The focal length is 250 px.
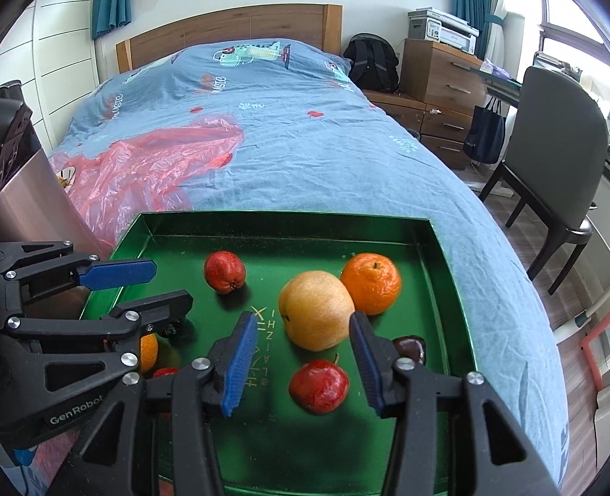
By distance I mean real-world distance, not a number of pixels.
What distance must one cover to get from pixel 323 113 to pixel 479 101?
1.369 metres

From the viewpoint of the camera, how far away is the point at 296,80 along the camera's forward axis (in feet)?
2.905

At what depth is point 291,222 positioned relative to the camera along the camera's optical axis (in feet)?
0.727

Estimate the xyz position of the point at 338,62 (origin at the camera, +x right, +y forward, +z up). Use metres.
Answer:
(0.194, 1.096, 1.057)

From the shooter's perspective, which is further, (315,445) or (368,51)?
(368,51)

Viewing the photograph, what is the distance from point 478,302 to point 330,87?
0.962 m

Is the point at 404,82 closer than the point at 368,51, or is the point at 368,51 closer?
the point at 368,51

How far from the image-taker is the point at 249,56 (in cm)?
86.8

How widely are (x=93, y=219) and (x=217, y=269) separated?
0.247 meters

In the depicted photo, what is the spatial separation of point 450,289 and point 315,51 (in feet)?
4.581

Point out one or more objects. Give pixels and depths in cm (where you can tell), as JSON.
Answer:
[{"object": "red apple", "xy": [224, 271], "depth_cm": 17.4}, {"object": "yellow pear", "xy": [316, 317], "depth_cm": 13.3}, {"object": "crumpled red plastic bag", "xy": [158, 161], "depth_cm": 35.0}, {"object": "green tray", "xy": [286, 217], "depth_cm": 21.8}, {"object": "grey chair", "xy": [557, 145]}, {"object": "blue bed cover", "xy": [310, 145], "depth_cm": 38.4}]

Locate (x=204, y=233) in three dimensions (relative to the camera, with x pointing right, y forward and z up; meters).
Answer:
(-0.102, 0.234, 0.015)

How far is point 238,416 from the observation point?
4.96 inches

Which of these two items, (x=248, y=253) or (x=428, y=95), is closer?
(x=248, y=253)

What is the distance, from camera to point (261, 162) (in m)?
0.337

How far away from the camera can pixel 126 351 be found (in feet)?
0.243

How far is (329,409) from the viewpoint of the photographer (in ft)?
0.385

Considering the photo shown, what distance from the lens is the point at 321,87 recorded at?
2.636ft
